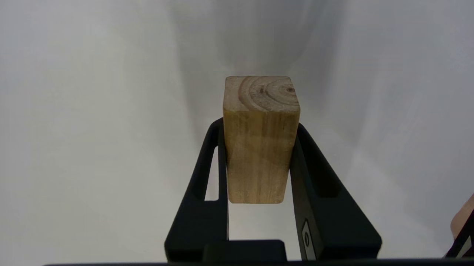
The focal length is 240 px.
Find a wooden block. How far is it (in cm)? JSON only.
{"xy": [260, 101], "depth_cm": 9.3}
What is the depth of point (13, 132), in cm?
15.9
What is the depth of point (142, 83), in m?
0.138
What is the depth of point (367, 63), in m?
0.133
